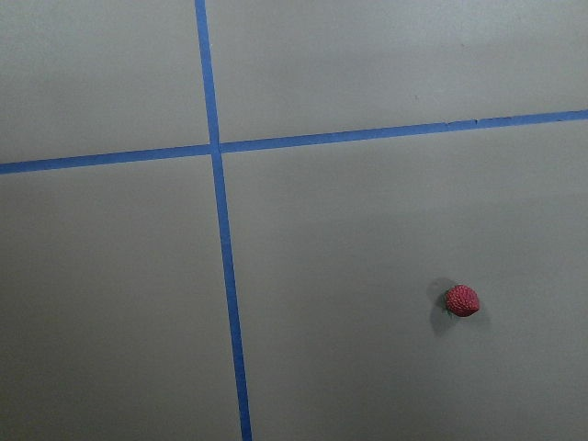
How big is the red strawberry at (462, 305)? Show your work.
Physical size ≈ 3.0 cm
Endpoints: (462, 285), (462, 316)
Size in pixels = 316 − 285 = 31 px
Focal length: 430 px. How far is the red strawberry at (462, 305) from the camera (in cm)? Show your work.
Distance = focal length × physical size / size in pixels = 430 × 3.0 / 31 = 41.6 cm
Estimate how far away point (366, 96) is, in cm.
42.9
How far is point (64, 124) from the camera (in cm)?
41.3
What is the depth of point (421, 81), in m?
0.433
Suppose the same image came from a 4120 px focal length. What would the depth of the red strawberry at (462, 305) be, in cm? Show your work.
Distance = focal length × physical size / size in pixels = 4120 × 3.0 / 31 = 398.7 cm
